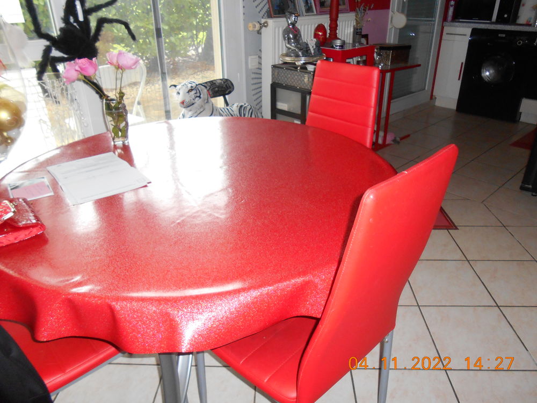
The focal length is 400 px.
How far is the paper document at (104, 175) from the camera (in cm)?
123.0
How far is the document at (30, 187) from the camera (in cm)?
109.9
